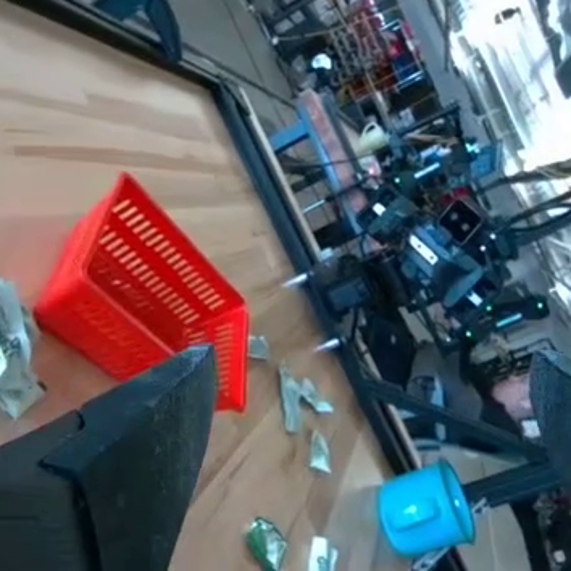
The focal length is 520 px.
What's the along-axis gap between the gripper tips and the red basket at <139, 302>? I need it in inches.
Around 11in
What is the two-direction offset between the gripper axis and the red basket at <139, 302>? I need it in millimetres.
Left 162mm, down 95mm
